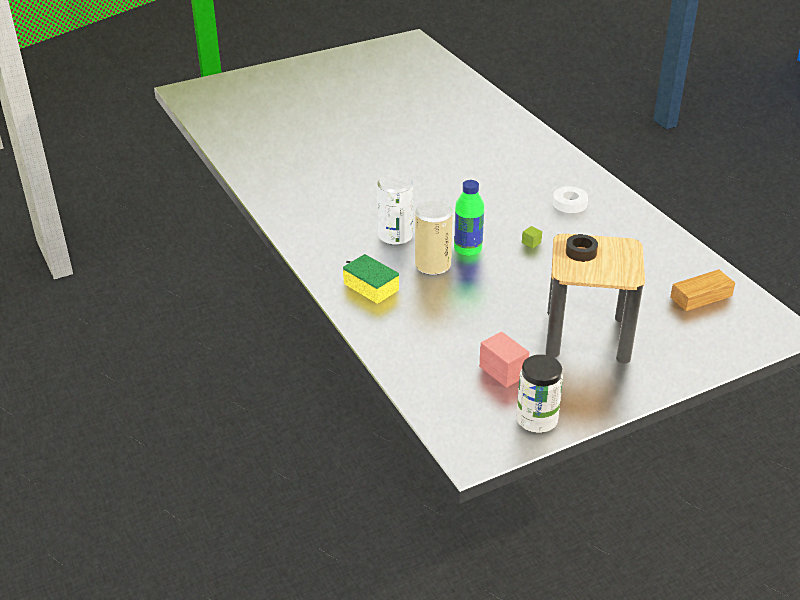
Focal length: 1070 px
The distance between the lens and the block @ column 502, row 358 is 1.68 meters.
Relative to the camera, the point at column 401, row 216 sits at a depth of 1.97 meters.
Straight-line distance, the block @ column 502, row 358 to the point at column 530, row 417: 0.12 meters.
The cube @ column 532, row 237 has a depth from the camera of 1.99 meters.
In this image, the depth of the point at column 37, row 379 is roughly 2.93 meters.
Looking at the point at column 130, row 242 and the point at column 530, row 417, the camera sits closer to the point at column 530, row 417.
